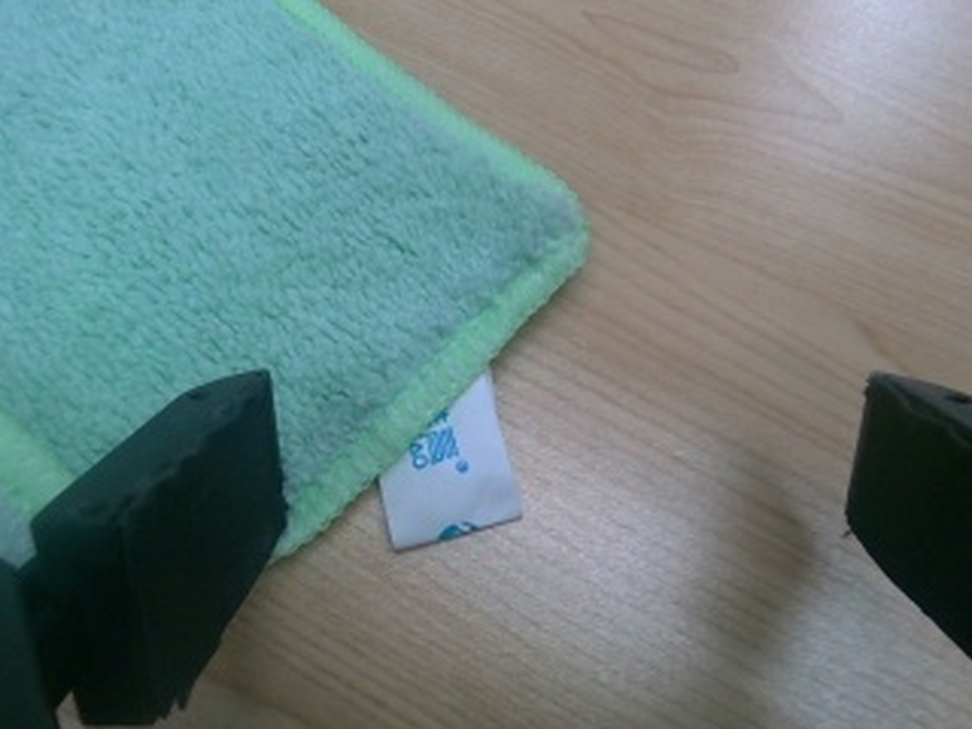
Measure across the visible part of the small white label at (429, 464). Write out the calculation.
Real size ~ 2.0 cm
Edges: (380, 477), (504, 446)
Size in pixels = sqrt((504 - 380)**2 + (477 - 446)**2) = 128 px
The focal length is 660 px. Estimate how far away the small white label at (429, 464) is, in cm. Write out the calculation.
Distance = focal length * real size / size in pixels = 660 * 2.0 / 128 = 10.3 cm
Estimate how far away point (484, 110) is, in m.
0.135
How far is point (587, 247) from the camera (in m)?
0.123
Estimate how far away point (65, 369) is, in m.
0.105
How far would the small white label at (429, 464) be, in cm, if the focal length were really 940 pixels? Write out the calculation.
Distance = focal length * real size / size in pixels = 940 * 2.0 / 128 = 14.7 cm
